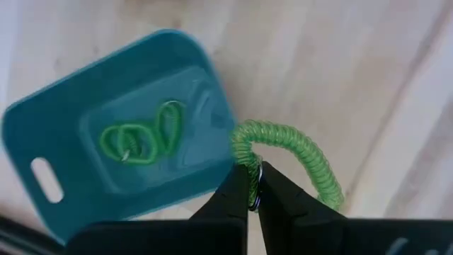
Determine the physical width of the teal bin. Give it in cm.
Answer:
approx. 21.0cm
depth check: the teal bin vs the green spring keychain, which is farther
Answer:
the teal bin
